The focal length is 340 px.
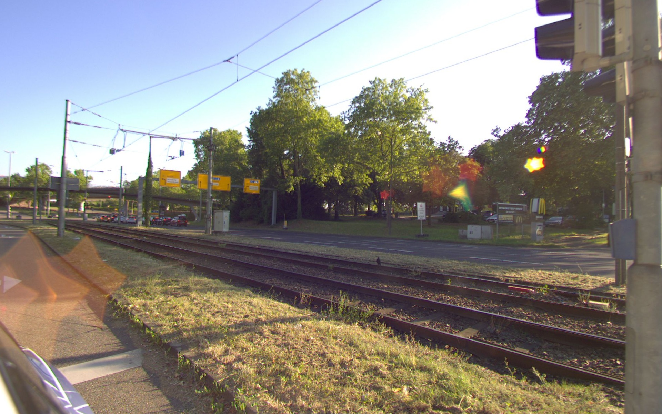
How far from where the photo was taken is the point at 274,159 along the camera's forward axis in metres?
47.3

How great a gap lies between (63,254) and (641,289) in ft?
57.1

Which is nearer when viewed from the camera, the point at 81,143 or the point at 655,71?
the point at 655,71

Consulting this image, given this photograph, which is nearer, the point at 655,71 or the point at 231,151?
the point at 655,71

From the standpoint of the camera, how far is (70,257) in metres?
11.8

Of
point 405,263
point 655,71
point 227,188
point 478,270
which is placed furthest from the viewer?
point 227,188

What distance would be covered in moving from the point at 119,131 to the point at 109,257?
14.4 m

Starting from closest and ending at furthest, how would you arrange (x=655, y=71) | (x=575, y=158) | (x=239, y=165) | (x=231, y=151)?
(x=655, y=71) < (x=575, y=158) < (x=239, y=165) < (x=231, y=151)

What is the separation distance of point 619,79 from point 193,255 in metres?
14.6

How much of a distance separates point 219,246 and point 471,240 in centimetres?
1923

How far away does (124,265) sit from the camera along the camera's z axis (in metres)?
9.77

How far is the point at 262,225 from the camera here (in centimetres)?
5601

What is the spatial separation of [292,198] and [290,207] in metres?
2.56

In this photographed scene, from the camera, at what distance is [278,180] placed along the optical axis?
5729 centimetres

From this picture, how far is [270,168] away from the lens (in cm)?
5308

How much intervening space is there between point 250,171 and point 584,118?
47496 mm

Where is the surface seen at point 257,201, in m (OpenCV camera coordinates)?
(-12.33, -0.68, 61.83)

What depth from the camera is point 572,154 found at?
3071 centimetres

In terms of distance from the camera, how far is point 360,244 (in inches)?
915

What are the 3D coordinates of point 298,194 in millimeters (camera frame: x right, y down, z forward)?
(-4159, -1688, 51297)

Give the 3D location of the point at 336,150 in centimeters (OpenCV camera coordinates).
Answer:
(111, -561, 3609)

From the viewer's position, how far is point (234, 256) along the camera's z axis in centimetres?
1407

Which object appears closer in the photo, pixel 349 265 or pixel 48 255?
pixel 349 265
